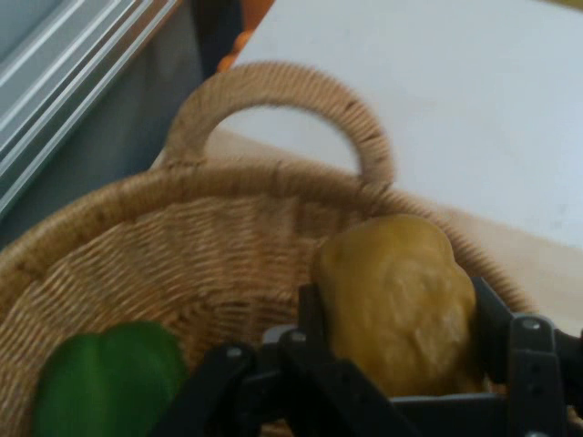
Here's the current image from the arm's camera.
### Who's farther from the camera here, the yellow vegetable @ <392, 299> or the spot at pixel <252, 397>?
The yellow vegetable @ <392, 299>

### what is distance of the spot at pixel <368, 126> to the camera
About 25.5 cm

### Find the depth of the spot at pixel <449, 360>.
About 15.2 cm

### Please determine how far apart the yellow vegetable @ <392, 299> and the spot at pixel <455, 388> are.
About 2.9 cm

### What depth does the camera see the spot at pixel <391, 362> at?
About 15.1 cm

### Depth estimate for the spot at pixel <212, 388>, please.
About 11.8 cm

